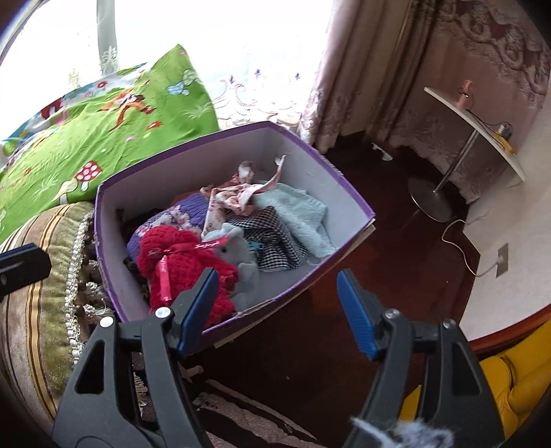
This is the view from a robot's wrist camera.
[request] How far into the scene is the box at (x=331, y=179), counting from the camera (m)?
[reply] 0.293 m
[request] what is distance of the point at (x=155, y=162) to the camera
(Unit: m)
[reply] 0.262 m
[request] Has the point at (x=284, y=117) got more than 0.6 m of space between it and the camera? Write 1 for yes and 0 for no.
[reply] 1
